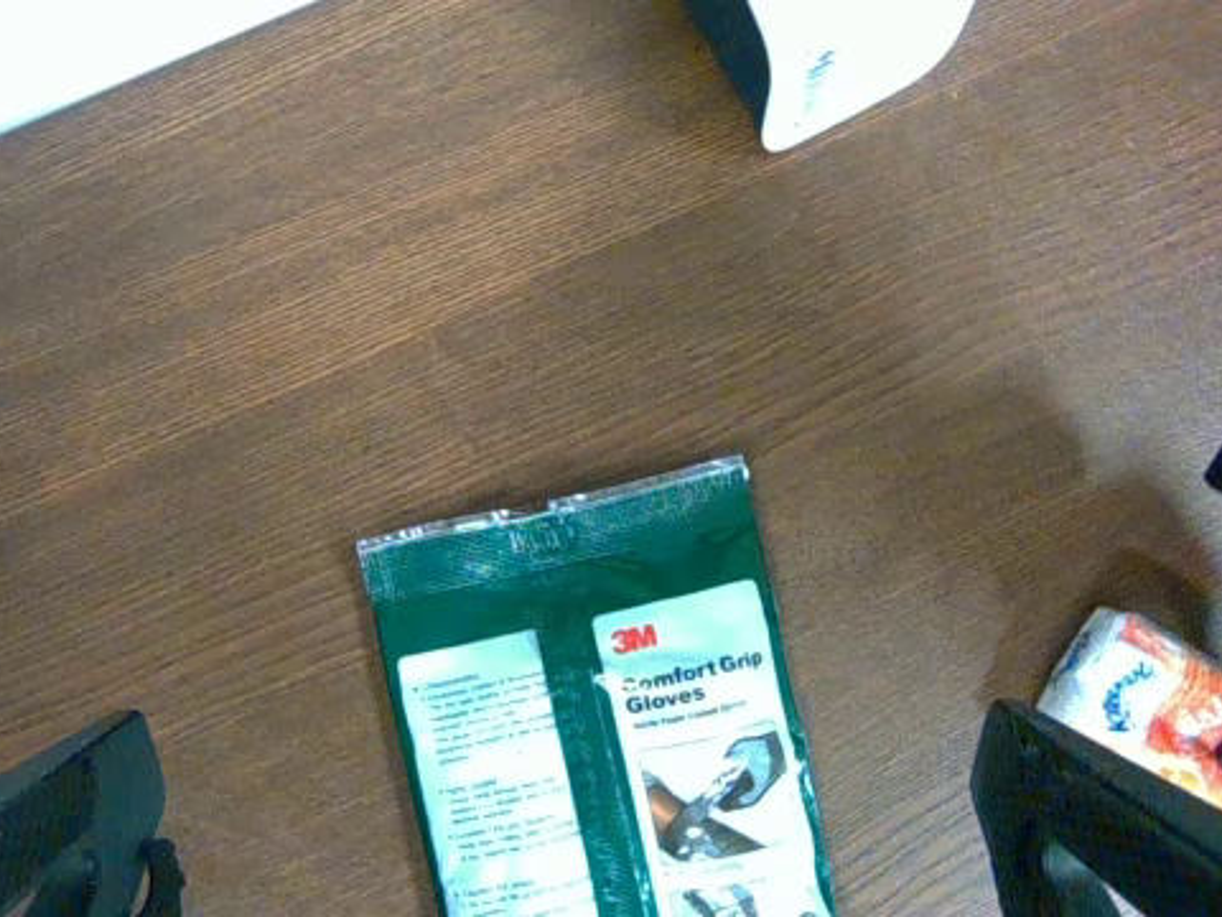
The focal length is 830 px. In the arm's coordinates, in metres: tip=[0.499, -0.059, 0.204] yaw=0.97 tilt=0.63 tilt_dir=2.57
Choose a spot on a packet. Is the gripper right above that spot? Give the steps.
Packet: at (602, 729)
Going straight down, the gripper lands at: (580, 654)
Offset right in the picture ≈ 0.008 m
Offset up in the picture ≈ -0.025 m
Picture right, in the arm's axes = (cos(yaw), sin(yaw)) = (cos(0.97), sin(0.97)) = (0.565, 0.825)
Picture up, in the arm's axes = (-sin(yaw), cos(yaw)) = (-0.825, 0.565)
Move = offset right × picture right + offset up × picture up = 0.008 × (0.565, 0.825) + (-0.025) × (-0.825, 0.565) = (0.025, -0.008) m
Goal = tip + move = (0.499, -0.059) + (0.025, -0.008) = (0.524, -0.067) m
Length of the move = √(0.025² + (-0.008)²) = 0.026 m
Lined up (within 0.02 m)? 0.026 ≥ 0.02, so no
